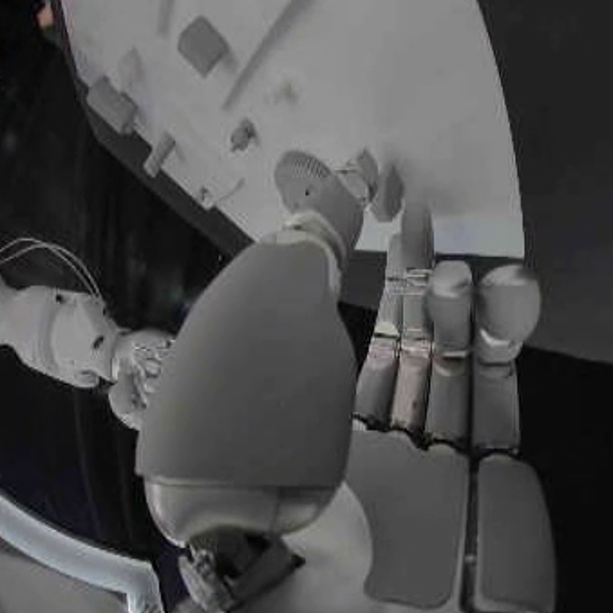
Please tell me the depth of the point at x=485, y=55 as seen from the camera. The depth is 5.4 cm.
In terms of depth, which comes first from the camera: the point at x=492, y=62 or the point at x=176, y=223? The point at x=492, y=62 is nearer the lens.
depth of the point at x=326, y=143 Roughly 14.3 cm from the viewpoint.
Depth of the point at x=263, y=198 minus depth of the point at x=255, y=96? The point at x=263, y=198 is 12.3 cm farther back.
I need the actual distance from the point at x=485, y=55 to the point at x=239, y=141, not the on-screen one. Around 15.9 cm.
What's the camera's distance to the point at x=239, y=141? The depth is 16.3 cm.
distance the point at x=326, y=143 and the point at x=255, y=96 That's roughly 5.4 cm.
